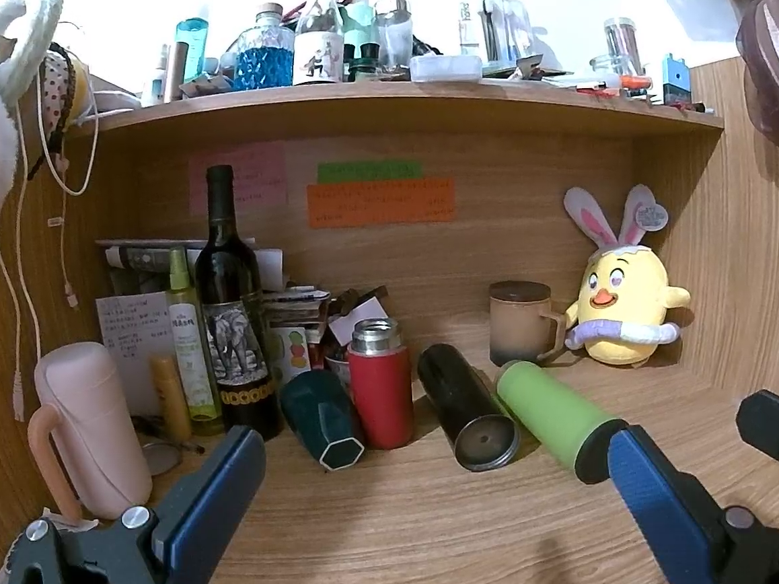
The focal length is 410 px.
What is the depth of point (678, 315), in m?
0.561
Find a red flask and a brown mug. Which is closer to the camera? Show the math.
Red flask: at (379, 367), depth ≈ 38.2 cm
Brown mug: at (522, 312), depth ≈ 55.2 cm
Comparison: 38.2 < 55.2
Closer to the camera: red flask
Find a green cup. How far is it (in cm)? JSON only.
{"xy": [566, 424], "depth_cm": 35.3}
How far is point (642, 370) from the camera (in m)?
0.566
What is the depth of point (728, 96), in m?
0.383
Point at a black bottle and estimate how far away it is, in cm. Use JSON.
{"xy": [227, 270], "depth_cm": 36.6}
